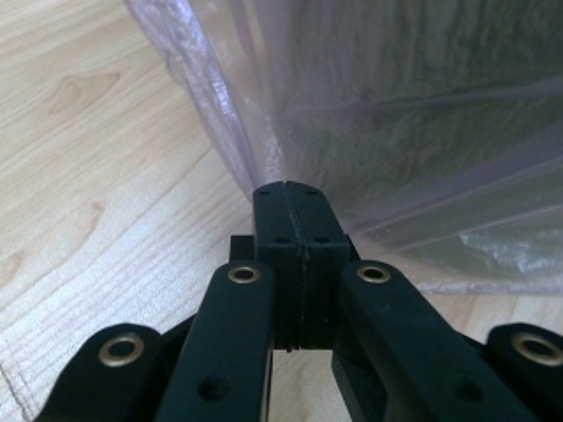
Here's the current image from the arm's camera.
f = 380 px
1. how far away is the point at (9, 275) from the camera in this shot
About 128 mm.
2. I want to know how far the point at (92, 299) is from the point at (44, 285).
About 19 mm.
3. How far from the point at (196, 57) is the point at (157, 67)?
About 21 mm.
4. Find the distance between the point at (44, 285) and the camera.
About 127 mm.
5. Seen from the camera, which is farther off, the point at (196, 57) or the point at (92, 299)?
The point at (196, 57).
